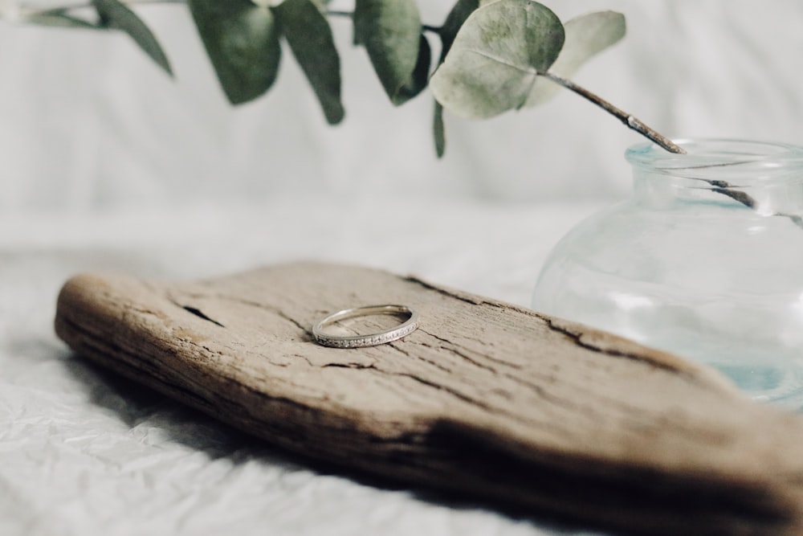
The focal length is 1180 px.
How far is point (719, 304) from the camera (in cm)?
22.4
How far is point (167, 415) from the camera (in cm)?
24.0
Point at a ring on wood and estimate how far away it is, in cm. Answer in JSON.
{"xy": [368, 337], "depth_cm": 23.1}
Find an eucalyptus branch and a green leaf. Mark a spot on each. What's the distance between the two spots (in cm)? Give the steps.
Eucalyptus branch: at (617, 112), depth ~ 23.9 cm
Green leaf: at (580, 48), depth ~ 26.0 cm
Offset across the image ~ 1.7 cm
Depth offset = 26.0 - 23.9 = 2.1 cm
Total distance = sqrt(offset across the image**2 + depth offset**2) = sqrt(1.7**2 + 2.1**2) = 2.7 cm
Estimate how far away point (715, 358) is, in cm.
22.4
